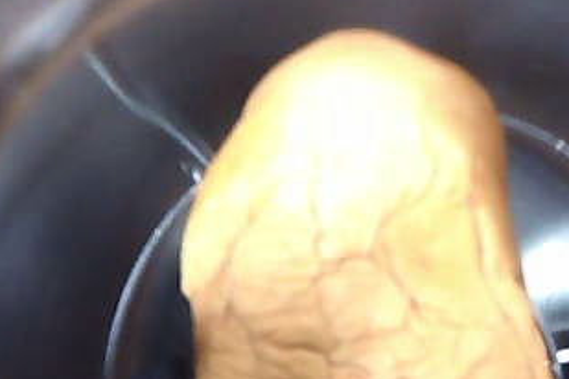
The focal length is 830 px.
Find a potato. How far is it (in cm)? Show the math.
Location: (378, 330)
Endpoints: (195, 374), (530, 305)
Span in the image = sqrt((530 - 195)^2 + (374 - 305)^2) = 342 px
True span ≈ 4.5 cm
Distance from the camera = focal length * true span / span in the image = 830 * 4.5 / 342 = 10.9 cm
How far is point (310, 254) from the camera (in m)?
0.104
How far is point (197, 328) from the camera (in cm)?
10.9
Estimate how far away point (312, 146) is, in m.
0.107
